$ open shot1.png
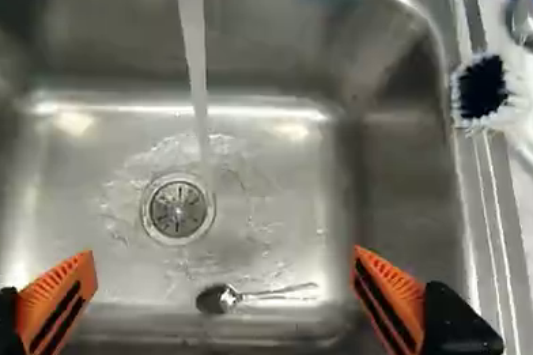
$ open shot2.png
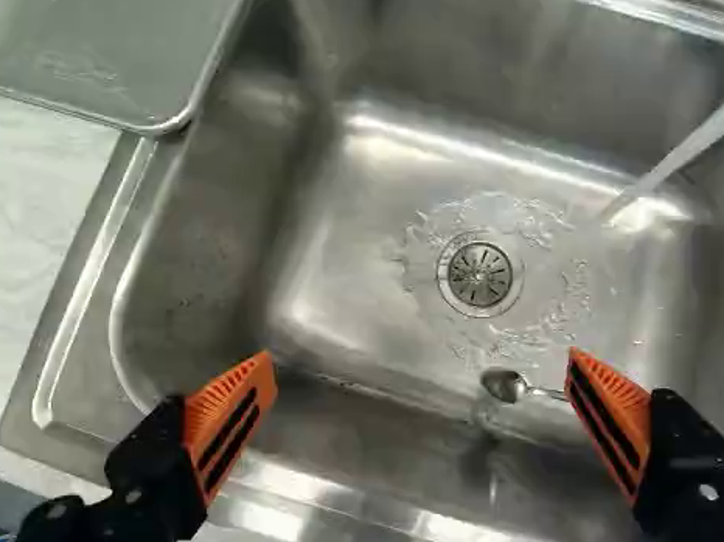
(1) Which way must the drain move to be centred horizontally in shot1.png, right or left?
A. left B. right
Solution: B. right
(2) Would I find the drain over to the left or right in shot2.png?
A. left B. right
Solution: B. right
